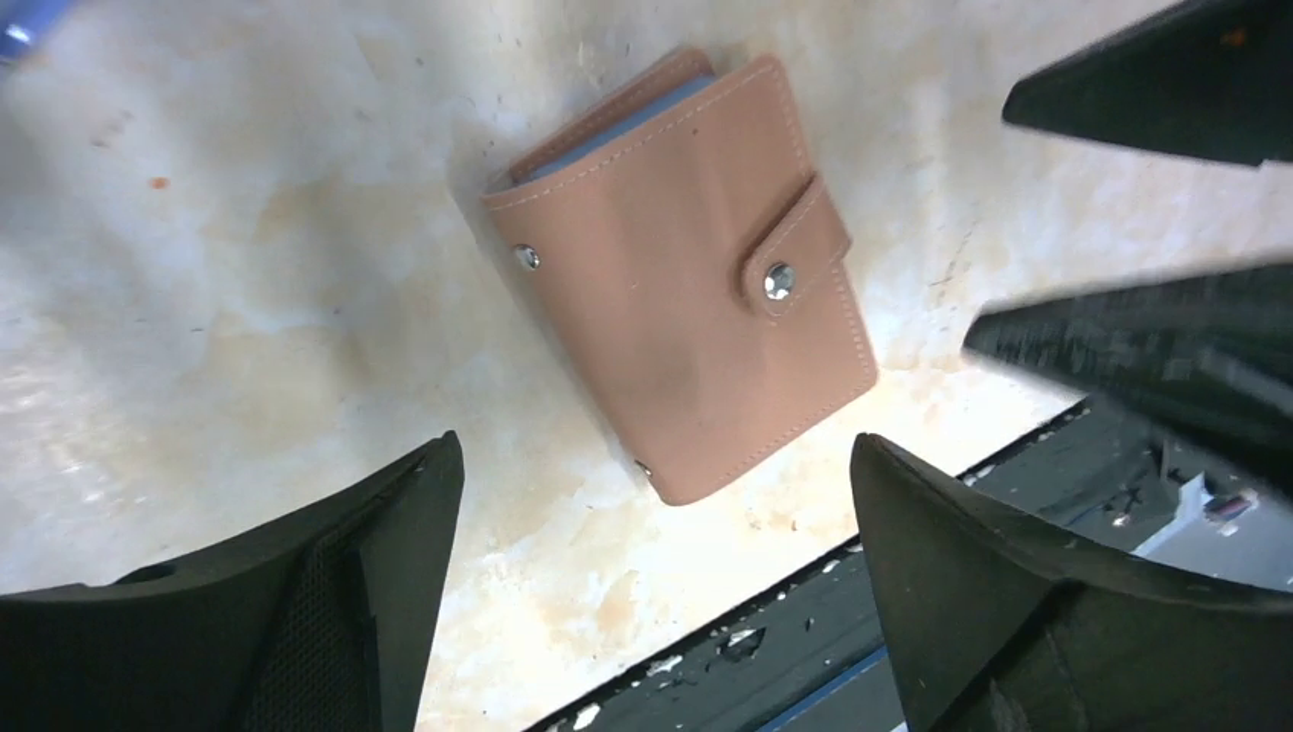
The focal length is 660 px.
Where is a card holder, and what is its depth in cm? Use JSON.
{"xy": [676, 237], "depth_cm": 16.1}
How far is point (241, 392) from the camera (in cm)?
14.9
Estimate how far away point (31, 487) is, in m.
0.137
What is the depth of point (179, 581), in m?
0.069
